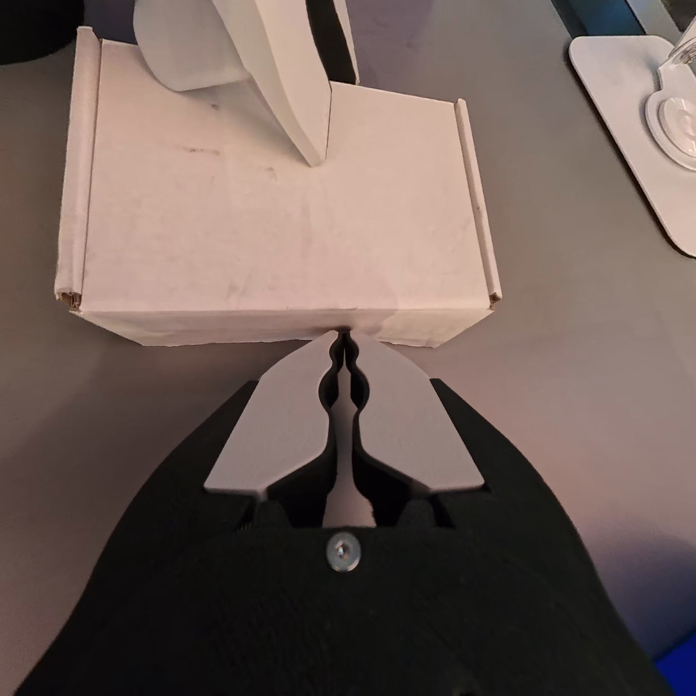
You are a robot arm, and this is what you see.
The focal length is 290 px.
How far into the scene is the spot at pixel <666, 351>, counting from the camera? Use mm. Digits only.
Answer: 214
Given 300 mm, is the spot at pixel <0, 98> nearer the camera than that?
Answer: Yes
Is it the case that the spot at pixel <546, 66> is closer to the camera than the spot at pixel <155, 150>?
Answer: No
Which one is less deep in the scene, the spot at pixel <643, 75> or the spot at pixel <525, 227>?
Answer: spot at pixel <525, 227>
